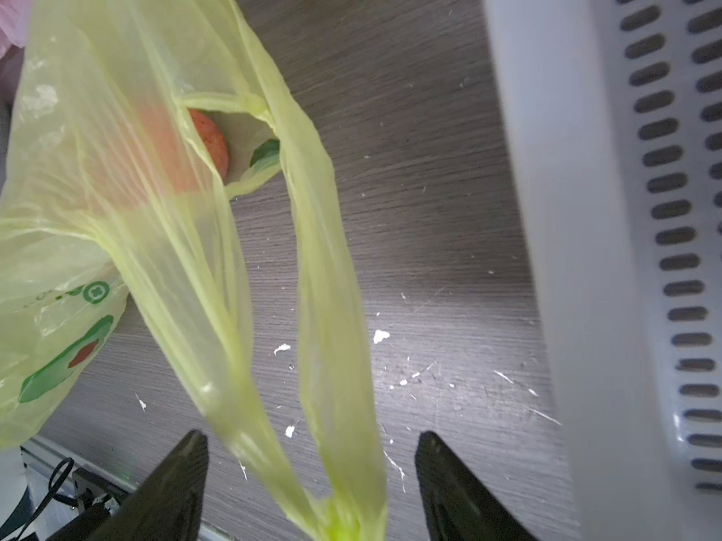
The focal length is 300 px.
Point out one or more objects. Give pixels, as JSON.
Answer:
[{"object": "peach", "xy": [209, 141]}]

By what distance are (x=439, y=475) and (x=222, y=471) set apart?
0.255m

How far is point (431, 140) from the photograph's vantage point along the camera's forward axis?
0.517 ft

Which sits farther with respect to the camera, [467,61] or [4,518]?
[4,518]

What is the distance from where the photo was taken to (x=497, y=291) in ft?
0.517

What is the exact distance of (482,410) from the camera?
0.552 ft

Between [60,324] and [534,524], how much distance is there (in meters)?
0.285

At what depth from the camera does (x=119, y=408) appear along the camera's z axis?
0.305m

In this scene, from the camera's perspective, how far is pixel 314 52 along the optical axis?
0.172 m

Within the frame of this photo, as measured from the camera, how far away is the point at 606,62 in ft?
0.430

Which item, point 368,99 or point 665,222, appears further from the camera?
point 368,99

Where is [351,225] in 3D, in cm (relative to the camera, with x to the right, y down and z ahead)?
(-0.7, -2.4, 17.9)

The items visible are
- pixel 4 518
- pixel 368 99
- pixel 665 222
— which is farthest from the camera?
pixel 4 518

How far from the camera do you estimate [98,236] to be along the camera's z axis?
0.304ft

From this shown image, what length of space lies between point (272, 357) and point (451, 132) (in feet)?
0.570

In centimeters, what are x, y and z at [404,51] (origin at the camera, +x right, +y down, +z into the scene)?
(2.0, -10.2, 15.6)

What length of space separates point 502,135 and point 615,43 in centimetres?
4.3

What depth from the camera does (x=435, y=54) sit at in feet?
0.497
